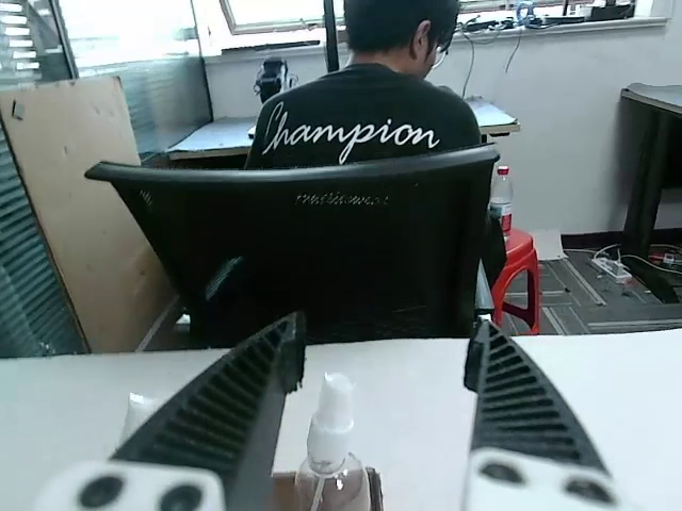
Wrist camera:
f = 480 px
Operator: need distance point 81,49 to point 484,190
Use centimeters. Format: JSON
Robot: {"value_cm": 102.5}
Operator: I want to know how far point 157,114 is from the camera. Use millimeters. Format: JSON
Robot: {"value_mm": 1481}
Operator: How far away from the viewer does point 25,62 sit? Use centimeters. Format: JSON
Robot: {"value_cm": 92.0}
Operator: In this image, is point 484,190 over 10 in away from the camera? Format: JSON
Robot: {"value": true}
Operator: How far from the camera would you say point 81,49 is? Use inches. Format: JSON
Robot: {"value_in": 43.4}
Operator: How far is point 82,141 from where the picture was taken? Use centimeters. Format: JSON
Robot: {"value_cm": 109.3}
